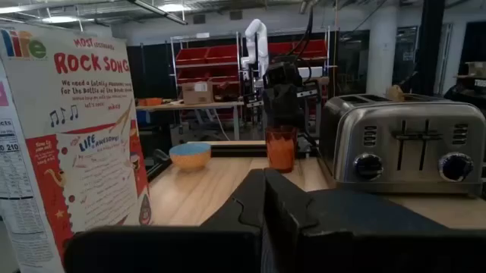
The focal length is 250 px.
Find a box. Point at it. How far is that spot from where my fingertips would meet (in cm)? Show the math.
Where the fingertips would meet: pixel (267, 182), depth ≈ 11.0 cm
Box: pixel (196, 90), depth ≈ 305.8 cm
Forward = object depth − fingertip depth = 305.8 − 11.0 = 294.8 cm
Right of the fingertips ≈ -61.2 cm
Down from the fingertips ≈ -62.1 cm
Distance = √(forward² + right² + down²) = √(294.8² + (-61.2)² + (-62.1)²) = 307.4 cm
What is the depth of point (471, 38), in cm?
476.7
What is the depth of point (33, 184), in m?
0.238
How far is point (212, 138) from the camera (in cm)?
430.2
